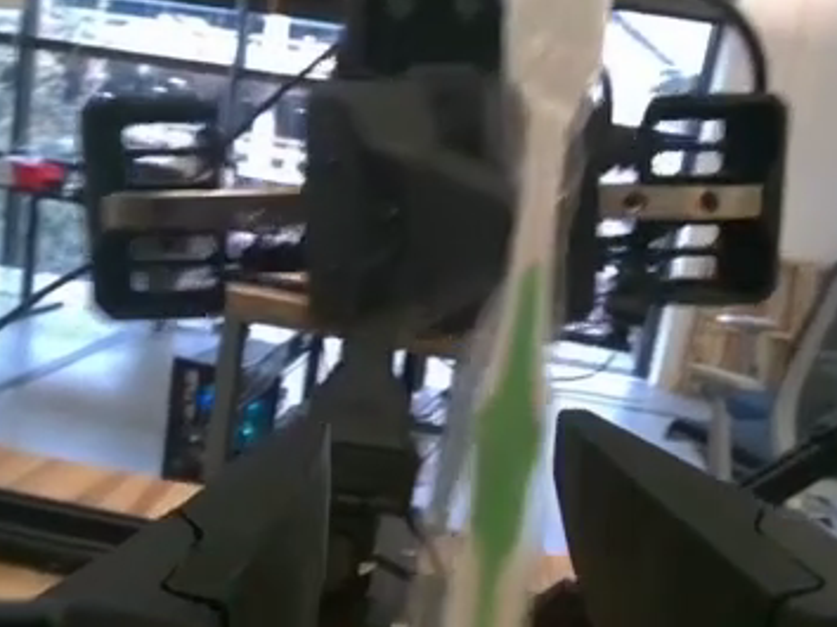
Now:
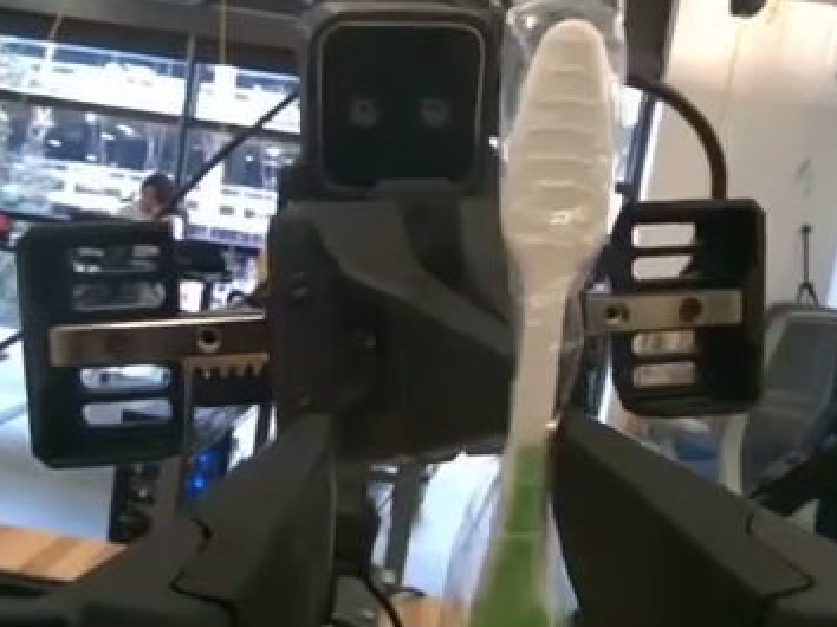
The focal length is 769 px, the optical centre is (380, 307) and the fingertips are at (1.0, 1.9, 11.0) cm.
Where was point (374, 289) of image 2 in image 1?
[396, 161]
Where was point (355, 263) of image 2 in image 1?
[381, 136]
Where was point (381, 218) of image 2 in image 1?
[408, 96]
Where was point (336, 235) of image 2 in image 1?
[365, 110]
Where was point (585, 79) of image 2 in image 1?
out of view
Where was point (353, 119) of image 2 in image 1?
[391, 6]
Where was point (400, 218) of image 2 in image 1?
[427, 98]
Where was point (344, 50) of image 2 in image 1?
out of view
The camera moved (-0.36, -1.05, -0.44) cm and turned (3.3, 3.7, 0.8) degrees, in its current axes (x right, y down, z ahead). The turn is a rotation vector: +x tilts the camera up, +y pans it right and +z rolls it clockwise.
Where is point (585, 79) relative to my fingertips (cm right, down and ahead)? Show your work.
Match in image 1: out of view, so can't triangulate
Depth ≈ 10.1 cm
Right of the camera = (x − centre x) × depth / focal length = (585 − 380) × 10.1 / 769 = 2.7 cm
Down from the camera = (y − centre y) × depth / focal length = (79 − 307) × 10.1 / 769 = -3.0 cm
From the fingertips = (right, down, depth) − fingertips = (2.7, -3.0, 10.1) − (1.0, 1.9, 11.0) = (1.7, -4.9, -0.9) cm
Would the fingertips close on that exact spot? no
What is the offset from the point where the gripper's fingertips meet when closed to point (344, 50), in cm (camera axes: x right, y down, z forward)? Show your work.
Match in image 1: out of view, so can't triangulate
Depth ≈ 19.2 cm
Right of the camera = (x − centre x) × depth / focal length = (344 − 380) × 19.2 / 769 = -0.9 cm
Down from the camera = (y − centre y) × depth / focal length = (50 − 307) × 19.2 / 769 = -6.4 cm
From the fingertips = (right, down, depth) − fingertips = (-0.9, -6.4, 19.2) − (1.0, 1.9, 11.0) = (-1.9, -8.3, 8.2) cm
Would the fingertips close on that exact spot? no
